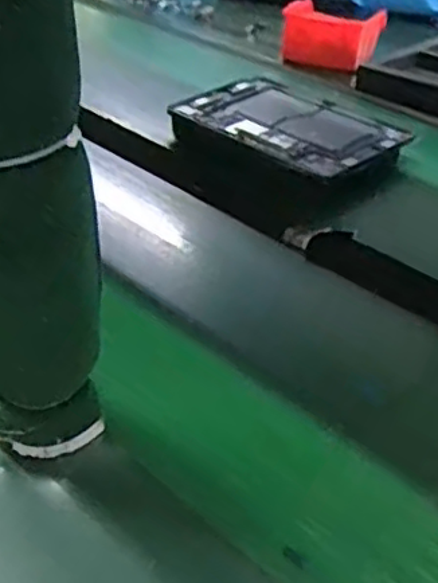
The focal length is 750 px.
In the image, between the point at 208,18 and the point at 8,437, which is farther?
the point at 208,18

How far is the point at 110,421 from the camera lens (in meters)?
0.495

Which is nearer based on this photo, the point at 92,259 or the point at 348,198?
the point at 92,259

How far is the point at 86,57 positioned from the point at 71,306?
63.2 centimetres

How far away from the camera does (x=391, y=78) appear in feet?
3.097

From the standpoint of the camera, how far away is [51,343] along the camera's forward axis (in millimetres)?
452

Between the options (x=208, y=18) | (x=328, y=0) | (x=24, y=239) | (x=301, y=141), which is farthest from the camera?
(x=328, y=0)

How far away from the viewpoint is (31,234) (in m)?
0.402

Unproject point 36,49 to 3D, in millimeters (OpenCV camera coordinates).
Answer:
(-81, -106, 341)

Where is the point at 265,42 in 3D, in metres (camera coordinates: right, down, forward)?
(0.064, -0.349, 1.113)

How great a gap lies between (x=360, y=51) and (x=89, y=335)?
72.8cm

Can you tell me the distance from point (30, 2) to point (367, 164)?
20.50 inches

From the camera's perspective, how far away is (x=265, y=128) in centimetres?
86.7

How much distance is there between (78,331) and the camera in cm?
45.7

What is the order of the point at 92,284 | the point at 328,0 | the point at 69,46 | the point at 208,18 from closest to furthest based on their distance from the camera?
the point at 69,46 → the point at 92,284 → the point at 208,18 → the point at 328,0

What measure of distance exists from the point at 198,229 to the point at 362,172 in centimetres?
18.6

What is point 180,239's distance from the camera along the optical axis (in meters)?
0.726

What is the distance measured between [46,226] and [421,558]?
297 millimetres

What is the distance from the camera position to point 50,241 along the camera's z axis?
1.344 feet

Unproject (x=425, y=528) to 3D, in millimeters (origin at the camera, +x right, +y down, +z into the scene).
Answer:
(130, 150, 470)

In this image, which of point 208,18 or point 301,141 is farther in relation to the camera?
point 208,18

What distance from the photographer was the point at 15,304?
0.430m

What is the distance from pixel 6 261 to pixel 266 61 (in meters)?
0.751
